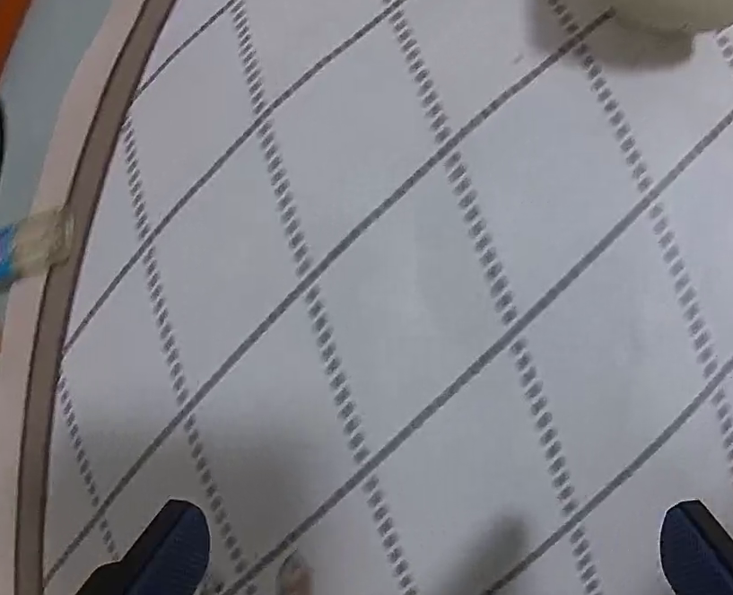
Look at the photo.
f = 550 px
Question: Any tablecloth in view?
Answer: yes

